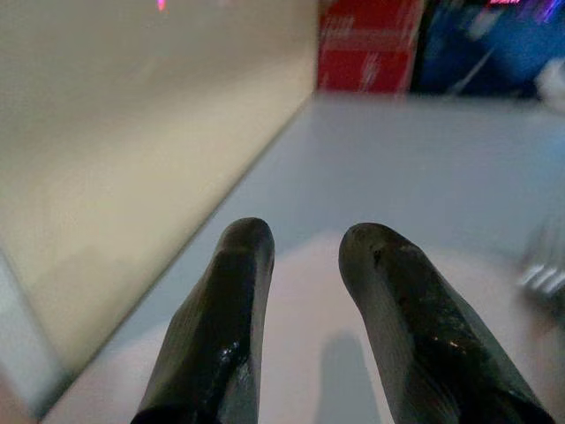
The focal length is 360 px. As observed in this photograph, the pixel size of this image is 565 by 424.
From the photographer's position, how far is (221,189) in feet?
1.031

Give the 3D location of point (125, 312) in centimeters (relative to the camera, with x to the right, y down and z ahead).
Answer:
(-8.8, 5.8, 19.9)

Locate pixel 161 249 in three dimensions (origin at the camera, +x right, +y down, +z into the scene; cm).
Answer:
(-7.8, 2.7, 23.0)

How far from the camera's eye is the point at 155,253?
222 millimetres

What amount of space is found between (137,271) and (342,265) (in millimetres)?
147

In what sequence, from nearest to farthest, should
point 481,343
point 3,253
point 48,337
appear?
1. point 481,343
2. point 3,253
3. point 48,337

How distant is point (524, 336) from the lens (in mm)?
178

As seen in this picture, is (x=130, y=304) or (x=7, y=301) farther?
(x=130, y=304)

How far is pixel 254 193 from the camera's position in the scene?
0.333 metres

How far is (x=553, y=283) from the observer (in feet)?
0.667

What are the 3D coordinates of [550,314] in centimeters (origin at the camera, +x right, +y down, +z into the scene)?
(14.4, 5.7, 19.1)

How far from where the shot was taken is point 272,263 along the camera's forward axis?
0.097 m

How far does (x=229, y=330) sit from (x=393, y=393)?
1.43 inches

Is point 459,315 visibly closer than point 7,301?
Yes

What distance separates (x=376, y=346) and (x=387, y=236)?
25 millimetres

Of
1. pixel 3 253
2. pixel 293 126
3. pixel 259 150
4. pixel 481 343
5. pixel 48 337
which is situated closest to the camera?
pixel 481 343

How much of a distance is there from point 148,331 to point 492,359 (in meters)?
0.168

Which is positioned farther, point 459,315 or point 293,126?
point 293,126

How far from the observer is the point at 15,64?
12.7cm

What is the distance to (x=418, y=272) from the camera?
0.070m

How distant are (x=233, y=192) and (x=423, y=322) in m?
0.283

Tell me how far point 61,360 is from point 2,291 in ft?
0.161

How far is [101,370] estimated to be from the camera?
0.536 ft
